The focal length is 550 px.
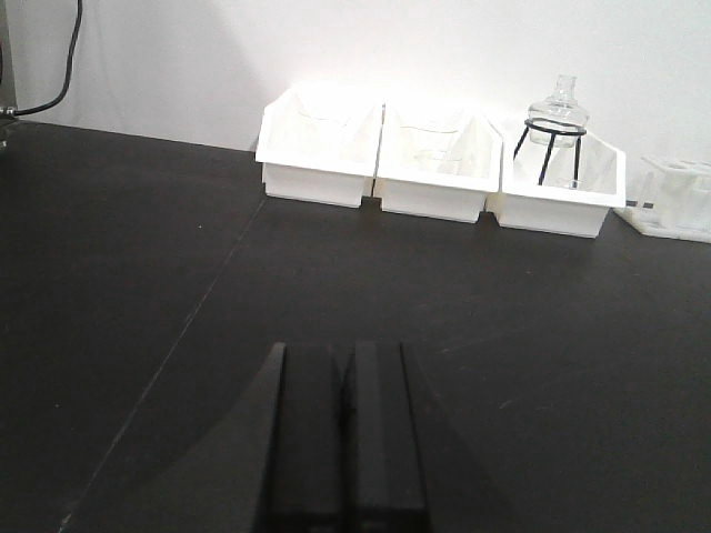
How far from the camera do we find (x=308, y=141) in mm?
800

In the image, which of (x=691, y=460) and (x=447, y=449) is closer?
(x=447, y=449)

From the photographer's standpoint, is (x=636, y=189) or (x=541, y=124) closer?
(x=541, y=124)

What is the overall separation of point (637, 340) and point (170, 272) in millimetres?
440

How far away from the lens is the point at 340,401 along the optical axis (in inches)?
3.75

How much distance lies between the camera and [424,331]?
1.590 feet

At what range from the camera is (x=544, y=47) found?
0.838 meters

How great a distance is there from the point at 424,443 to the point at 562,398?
1.249 ft

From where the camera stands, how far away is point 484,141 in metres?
0.760

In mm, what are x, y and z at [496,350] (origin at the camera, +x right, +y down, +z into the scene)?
(131, 90, 470)

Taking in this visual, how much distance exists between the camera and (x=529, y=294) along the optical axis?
0.569 meters

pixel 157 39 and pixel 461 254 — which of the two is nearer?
pixel 461 254

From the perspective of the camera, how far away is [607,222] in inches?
31.25

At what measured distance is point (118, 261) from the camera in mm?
540

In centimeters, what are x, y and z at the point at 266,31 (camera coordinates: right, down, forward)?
(-11.7, -33.0, 85.7)

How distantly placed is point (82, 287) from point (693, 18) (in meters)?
0.885

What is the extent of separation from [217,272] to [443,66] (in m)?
0.524

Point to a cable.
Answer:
[69,66]
